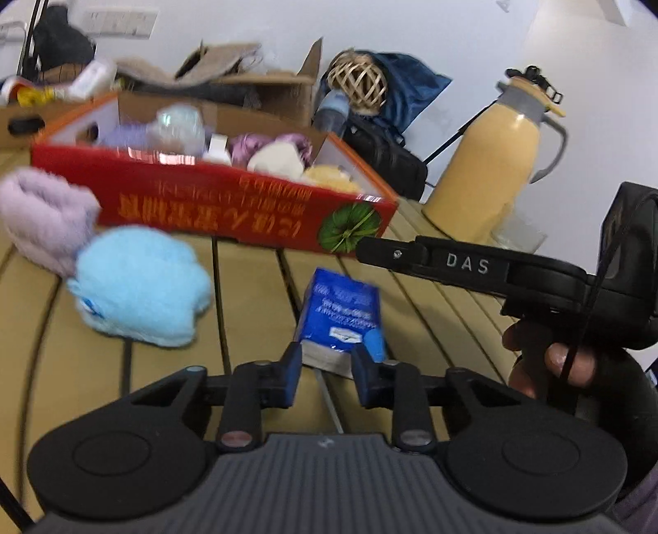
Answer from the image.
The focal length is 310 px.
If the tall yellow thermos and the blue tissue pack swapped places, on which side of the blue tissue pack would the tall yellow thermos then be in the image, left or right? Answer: left
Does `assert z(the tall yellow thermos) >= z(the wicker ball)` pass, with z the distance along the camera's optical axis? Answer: no
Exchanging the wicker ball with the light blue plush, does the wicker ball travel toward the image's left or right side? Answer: left
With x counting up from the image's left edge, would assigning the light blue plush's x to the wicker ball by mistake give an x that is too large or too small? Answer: too small
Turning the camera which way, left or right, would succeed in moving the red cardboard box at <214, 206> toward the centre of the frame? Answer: left
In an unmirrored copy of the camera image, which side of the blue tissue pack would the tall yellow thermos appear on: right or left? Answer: right
